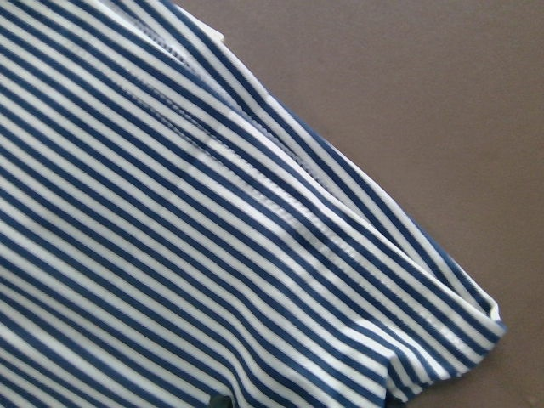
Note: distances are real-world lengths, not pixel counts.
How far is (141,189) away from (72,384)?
0.074 metres

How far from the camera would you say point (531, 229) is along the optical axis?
0.155 m

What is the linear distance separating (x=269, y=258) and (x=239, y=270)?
0.012m

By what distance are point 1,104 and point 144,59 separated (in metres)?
0.056

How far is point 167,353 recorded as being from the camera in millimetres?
143

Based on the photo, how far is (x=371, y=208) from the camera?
15.2 cm

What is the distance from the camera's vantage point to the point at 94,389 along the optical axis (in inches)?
5.51

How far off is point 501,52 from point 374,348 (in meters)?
0.130

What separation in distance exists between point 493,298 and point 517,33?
11.0 cm

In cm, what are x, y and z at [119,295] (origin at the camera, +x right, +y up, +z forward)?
(-5.6, -3.4, 14.3)

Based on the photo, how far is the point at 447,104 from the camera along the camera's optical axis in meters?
0.159

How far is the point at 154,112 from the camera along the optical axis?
5.82 inches

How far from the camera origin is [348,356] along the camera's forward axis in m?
0.142

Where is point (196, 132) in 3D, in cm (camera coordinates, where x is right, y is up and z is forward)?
(-2.9, 2.7, 14.8)

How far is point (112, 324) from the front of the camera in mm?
143

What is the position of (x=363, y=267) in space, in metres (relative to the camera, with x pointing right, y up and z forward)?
(0.034, -0.024, 0.147)

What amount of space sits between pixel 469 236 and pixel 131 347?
13.5 cm

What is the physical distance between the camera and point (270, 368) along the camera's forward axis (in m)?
0.140
